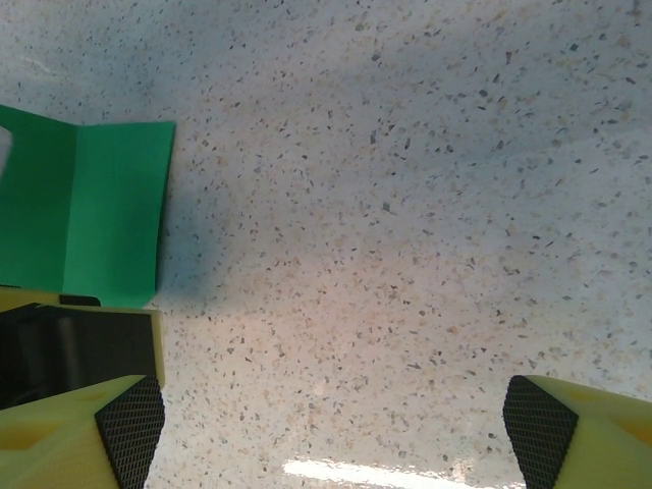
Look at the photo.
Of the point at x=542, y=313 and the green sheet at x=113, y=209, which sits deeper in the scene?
green sheet at x=113, y=209
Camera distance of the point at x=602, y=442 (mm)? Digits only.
62
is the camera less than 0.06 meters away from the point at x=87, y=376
No.
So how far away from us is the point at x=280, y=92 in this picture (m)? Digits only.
0.199
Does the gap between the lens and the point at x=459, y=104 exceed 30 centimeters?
No.
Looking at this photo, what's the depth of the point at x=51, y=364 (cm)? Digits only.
12.7
